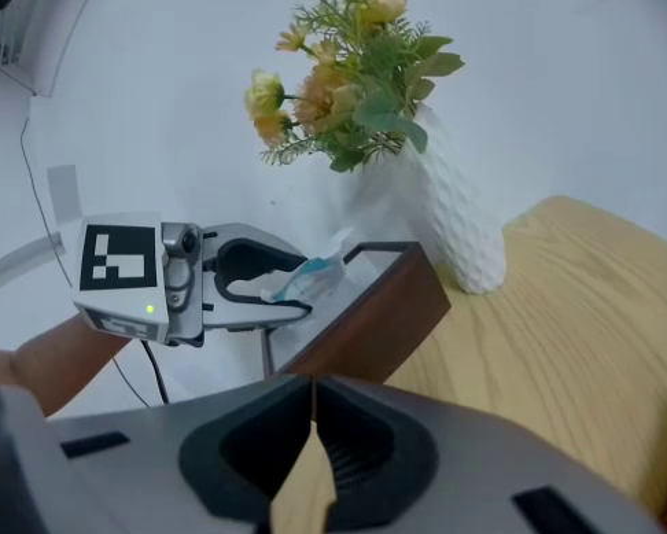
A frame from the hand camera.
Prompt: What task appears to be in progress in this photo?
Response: A hand-held gripper appears to be picking up or placing a crumpled white and blue item at a brown-sided, box-like object.

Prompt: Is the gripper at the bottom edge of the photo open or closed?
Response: The gripper at the bottom edge appears closed, with its tips together or nearly so.

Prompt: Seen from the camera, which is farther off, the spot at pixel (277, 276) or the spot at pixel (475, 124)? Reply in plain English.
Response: The spot at pixel (277, 276), it's more distant.

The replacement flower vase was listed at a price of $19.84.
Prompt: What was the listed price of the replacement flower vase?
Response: $19.84

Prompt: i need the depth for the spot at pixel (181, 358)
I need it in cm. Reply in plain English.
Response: I'd say 50.2 centimeters.

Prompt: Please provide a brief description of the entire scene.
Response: A wooden table stands against a pale wall, with a textured white vase of yellow and orange flowers on it. Beside the vase is a brown-sided, box-like object, where a hand-held gripper bearing a black and white marker holds a crumpled white and blue item. The jaws of another gripper are visible in the foreground.

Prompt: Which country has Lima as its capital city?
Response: Lima is the capital city of Peru.

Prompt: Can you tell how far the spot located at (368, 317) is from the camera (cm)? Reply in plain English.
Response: It's 18.6 centimeters away.

